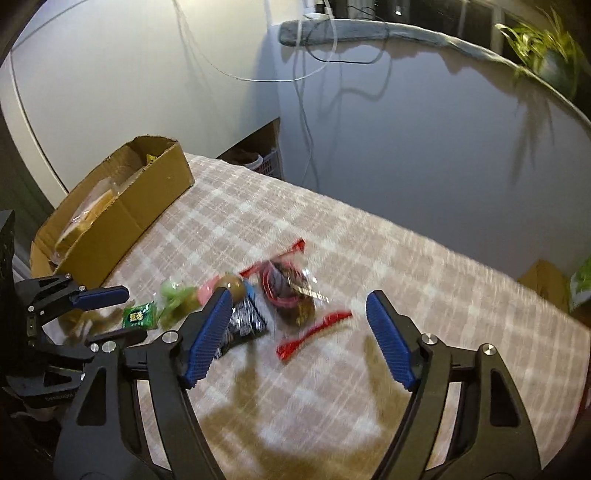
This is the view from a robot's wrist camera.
Does the surface at (242, 416) fall at a range of less than 0.055 meters from the camera?
no
Quick one: depth of the red strip @ (314, 332)? (Unit: metres)
If it isn't there, say absent.
0.147 meters
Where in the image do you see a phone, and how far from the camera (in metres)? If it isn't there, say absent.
absent
From this vantage point, how far off is the surface at (250, 399)? (Unit: metres)
0.127 meters
Can you see the box?
yes
